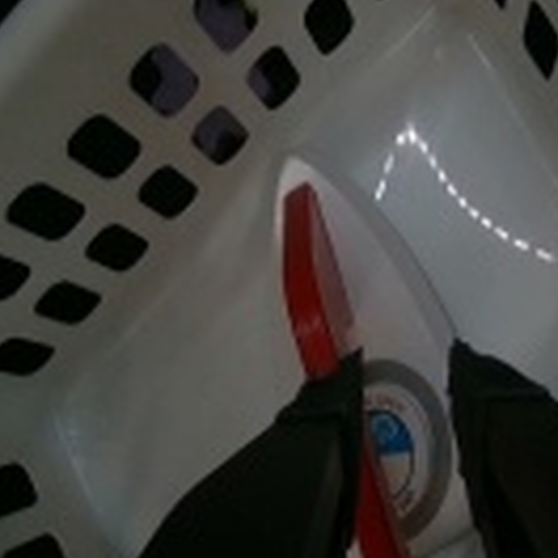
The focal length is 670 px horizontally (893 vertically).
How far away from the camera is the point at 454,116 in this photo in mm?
253

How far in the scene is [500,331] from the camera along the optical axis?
240 millimetres

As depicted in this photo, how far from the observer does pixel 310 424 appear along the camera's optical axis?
4.25 inches

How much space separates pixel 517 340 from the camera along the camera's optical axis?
238mm

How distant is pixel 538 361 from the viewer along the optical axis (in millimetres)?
236

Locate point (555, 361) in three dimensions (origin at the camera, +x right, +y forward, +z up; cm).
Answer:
(10.2, 23.4, -2.3)

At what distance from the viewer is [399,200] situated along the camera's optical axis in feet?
0.84

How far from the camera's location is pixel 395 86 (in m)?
0.26

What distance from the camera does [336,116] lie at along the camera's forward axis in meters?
0.27

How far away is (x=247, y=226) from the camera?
0.28 meters

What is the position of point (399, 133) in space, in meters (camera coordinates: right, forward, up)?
(0.047, 0.258, 0.043)
